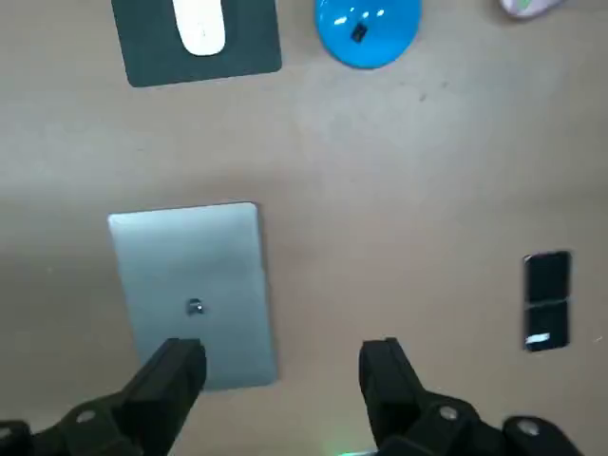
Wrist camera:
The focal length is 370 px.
Query: Suppose an object were set at the exact midpoint of the closed silver laptop seen at x=193, y=290 and the black phone seen at x=546, y=300. Would it show up left of the closed silver laptop seen at x=193, y=290 in the image?
Result: No.
Query: Working rightmost-first in the camera view, which should be grasped before the other, the closed silver laptop seen at x=193, y=290 or the black phone seen at x=546, y=300?
Result: The black phone.
